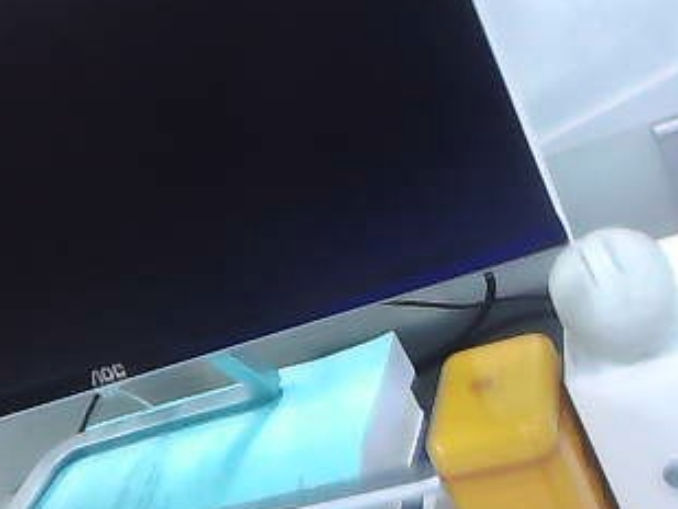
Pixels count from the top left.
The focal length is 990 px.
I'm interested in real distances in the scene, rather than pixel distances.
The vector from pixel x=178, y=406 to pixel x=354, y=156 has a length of 290 mm.
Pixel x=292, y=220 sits 494 mm from the camera.
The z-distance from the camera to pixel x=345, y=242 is 494 mm.
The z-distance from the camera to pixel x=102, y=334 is 550 mm.
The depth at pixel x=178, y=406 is 689 mm.
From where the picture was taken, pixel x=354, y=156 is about 472 mm away.
